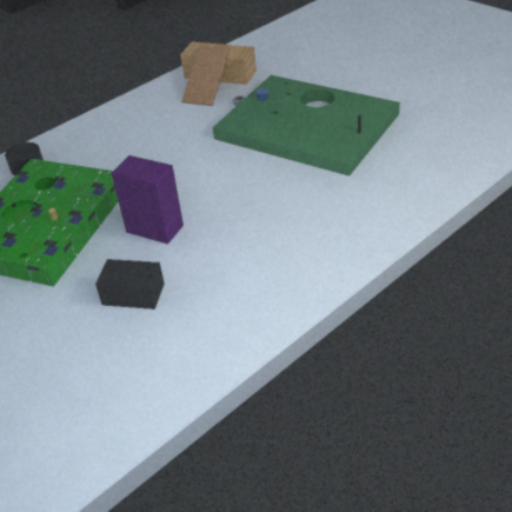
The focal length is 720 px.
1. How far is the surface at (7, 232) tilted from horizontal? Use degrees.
0 deg
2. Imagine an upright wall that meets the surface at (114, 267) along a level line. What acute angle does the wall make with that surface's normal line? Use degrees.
0 deg
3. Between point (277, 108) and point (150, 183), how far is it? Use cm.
27 cm
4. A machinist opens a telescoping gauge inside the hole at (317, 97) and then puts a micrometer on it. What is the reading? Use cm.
5 cm
